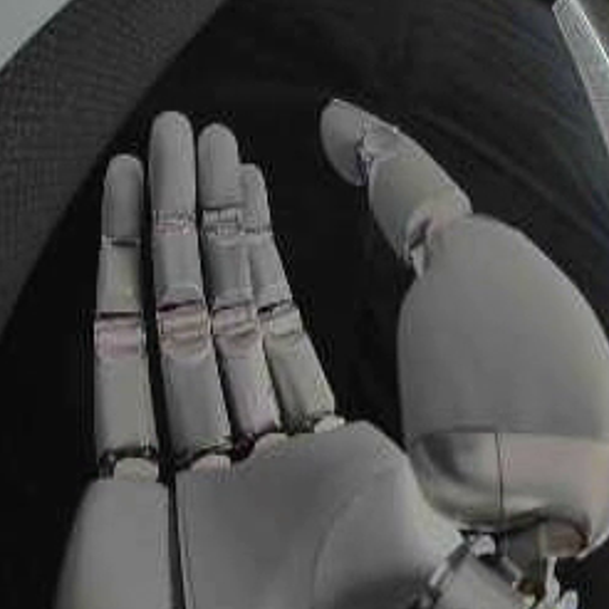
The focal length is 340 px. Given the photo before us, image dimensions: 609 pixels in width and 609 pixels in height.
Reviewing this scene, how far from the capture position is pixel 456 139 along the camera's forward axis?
907mm

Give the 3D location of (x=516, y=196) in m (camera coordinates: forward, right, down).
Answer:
(0.940, 0.715, -0.273)

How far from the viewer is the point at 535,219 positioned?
36.78 inches

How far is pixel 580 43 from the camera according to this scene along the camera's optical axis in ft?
5.22

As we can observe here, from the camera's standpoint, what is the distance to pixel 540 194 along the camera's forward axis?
98.6cm

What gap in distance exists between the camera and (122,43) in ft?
0.80

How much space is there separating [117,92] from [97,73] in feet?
0.14

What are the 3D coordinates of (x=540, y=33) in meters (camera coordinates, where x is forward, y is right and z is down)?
(1.596, 1.668, -1.493)

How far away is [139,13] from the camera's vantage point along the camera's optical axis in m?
0.24

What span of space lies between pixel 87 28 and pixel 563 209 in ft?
4.71

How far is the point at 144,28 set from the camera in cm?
26.4

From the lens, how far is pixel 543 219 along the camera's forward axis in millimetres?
946

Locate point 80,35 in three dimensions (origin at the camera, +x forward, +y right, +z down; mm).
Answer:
(189, -182, -155)

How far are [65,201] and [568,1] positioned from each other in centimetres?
352.7

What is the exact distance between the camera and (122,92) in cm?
28.1
